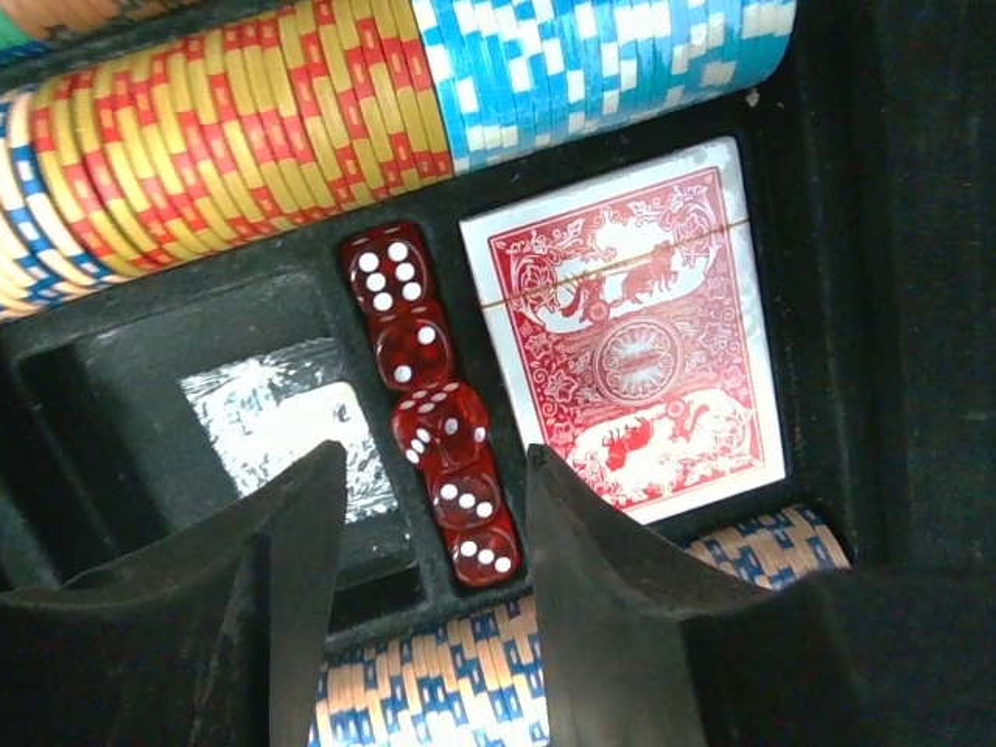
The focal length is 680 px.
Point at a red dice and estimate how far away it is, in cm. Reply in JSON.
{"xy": [441, 419], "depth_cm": 16.4}
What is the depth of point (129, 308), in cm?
14.6
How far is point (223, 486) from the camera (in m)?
0.179
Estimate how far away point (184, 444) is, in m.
0.174
